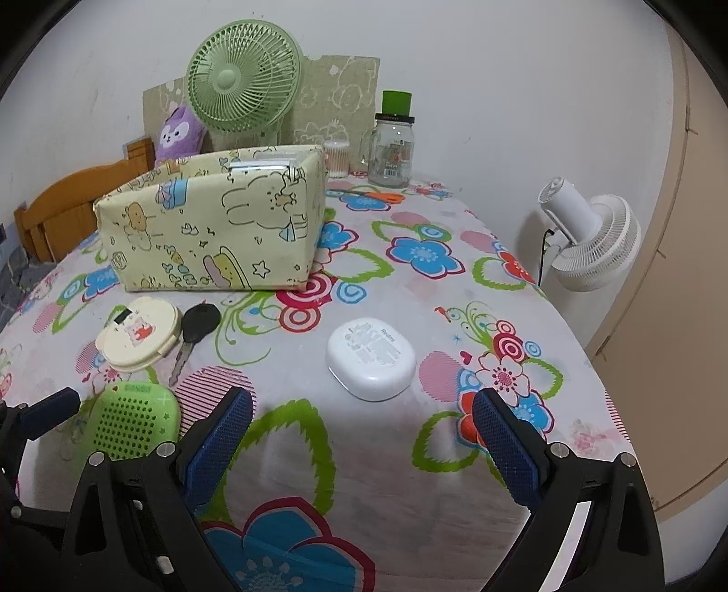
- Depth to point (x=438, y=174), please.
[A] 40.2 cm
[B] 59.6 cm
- B
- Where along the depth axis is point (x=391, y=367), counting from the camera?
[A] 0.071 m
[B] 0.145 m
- B
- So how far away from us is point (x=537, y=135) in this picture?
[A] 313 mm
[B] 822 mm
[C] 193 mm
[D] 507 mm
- D
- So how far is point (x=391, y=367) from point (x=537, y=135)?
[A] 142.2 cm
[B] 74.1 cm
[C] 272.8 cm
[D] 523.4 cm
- B
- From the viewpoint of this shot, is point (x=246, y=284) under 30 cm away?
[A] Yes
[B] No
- A
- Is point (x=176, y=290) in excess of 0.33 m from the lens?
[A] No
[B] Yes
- A
